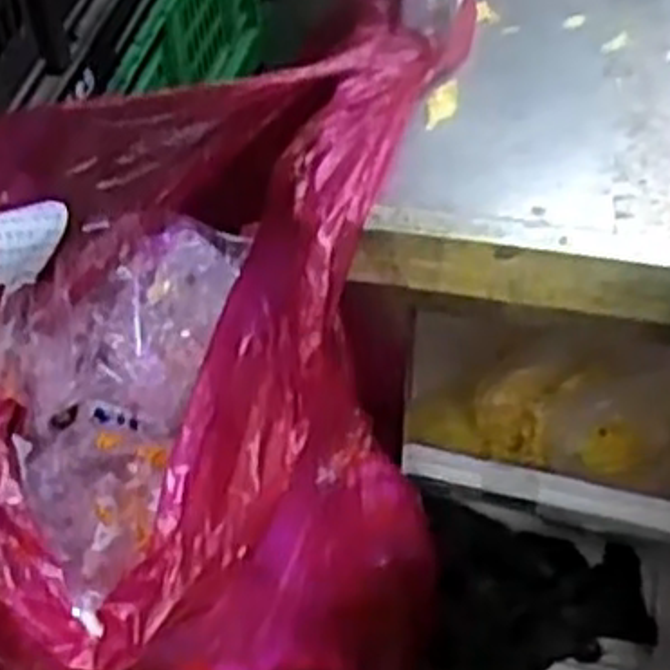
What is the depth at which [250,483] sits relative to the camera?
571 mm

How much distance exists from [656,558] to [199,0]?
0.652 meters

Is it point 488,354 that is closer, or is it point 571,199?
point 571,199

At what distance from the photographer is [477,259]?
587 millimetres

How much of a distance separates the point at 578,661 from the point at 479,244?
1.854 ft

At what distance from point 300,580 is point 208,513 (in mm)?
152

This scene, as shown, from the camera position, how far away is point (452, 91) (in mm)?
685

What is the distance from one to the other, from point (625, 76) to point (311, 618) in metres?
0.373

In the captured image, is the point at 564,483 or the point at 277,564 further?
the point at 564,483

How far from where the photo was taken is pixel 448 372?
1.036m

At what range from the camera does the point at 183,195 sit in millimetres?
739

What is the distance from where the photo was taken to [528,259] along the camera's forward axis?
577 mm

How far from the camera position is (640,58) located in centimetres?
69.9

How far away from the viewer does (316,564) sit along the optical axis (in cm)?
68.7

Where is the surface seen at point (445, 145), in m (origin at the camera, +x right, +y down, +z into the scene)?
(0.061, -0.106, 0.657)

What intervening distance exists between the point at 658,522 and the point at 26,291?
0.510 m

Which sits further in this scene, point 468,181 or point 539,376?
point 539,376

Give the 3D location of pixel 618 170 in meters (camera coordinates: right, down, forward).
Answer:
(0.151, -0.088, 0.637)

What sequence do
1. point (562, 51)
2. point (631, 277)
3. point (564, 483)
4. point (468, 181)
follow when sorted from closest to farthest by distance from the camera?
point (631, 277), point (468, 181), point (562, 51), point (564, 483)

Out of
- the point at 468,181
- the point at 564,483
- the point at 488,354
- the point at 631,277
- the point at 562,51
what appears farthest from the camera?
the point at 488,354

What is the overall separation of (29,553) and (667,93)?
437 millimetres

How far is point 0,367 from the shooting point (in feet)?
2.169

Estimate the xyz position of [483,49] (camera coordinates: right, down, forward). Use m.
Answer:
(0.088, -0.170, 0.707)
